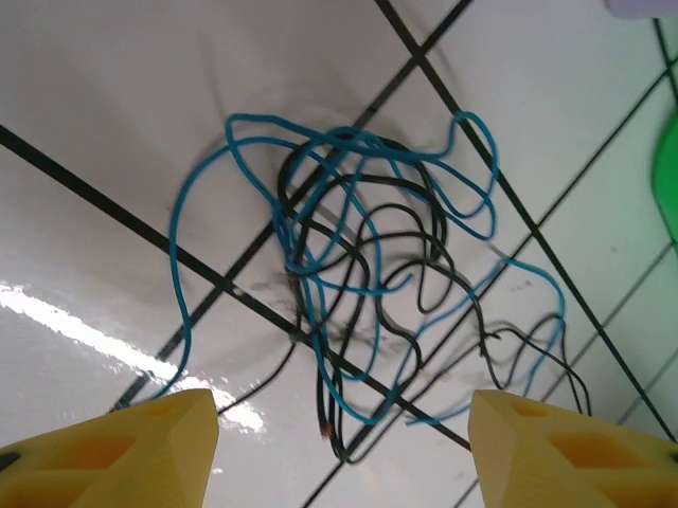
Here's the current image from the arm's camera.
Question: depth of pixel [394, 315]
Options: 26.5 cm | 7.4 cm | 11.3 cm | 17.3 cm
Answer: 17.3 cm

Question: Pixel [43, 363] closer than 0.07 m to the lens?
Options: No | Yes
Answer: No

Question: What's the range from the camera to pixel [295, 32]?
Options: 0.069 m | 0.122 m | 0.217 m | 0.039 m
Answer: 0.122 m

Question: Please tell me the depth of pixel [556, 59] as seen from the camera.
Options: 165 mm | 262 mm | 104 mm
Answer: 165 mm

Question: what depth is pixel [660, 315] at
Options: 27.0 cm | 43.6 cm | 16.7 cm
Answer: 27.0 cm

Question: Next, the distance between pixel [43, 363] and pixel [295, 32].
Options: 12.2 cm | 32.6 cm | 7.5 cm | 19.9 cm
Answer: 12.2 cm

